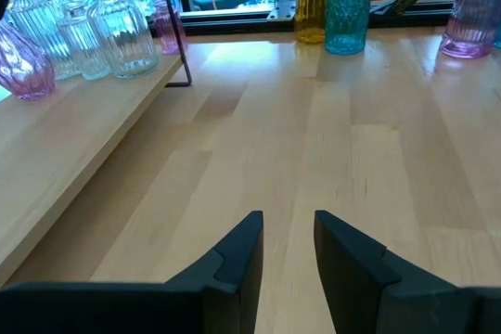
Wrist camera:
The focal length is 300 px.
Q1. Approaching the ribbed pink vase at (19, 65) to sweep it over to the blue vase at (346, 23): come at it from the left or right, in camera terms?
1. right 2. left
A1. 2

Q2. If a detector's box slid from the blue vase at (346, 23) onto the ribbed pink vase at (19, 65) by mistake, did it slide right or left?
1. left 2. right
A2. 1

